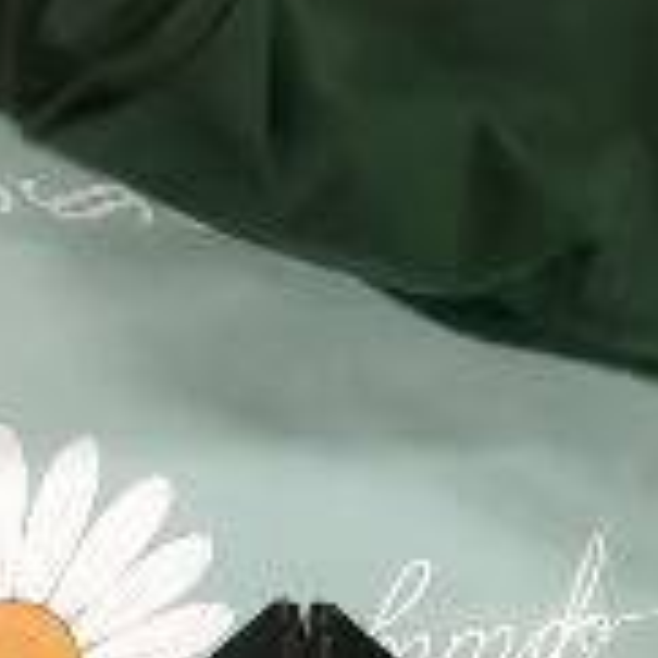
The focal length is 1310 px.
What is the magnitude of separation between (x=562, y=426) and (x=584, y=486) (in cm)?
2.0

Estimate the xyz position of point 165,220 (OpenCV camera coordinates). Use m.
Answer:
(-0.040, -0.027, 0.326)

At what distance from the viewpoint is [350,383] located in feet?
1.155

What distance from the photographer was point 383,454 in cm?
35.7

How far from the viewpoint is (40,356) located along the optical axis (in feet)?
1.014

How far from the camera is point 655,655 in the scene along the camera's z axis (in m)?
0.407

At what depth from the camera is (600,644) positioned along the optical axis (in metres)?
0.395

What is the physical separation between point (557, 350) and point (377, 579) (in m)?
0.086

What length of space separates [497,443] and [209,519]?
9.3 cm

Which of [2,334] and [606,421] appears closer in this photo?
[2,334]

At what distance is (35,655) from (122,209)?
10.9 cm

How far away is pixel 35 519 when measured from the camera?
1.006ft

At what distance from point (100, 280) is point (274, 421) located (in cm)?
5.9

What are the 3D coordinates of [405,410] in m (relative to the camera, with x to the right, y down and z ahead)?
(0.021, 0.023, 0.361)

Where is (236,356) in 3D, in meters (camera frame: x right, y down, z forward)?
(-0.024, 0.007, 0.335)

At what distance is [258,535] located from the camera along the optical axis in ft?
1.105

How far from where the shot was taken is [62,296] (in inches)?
12.28

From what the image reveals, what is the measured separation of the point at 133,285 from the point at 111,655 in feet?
0.298

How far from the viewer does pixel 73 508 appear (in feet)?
1.023
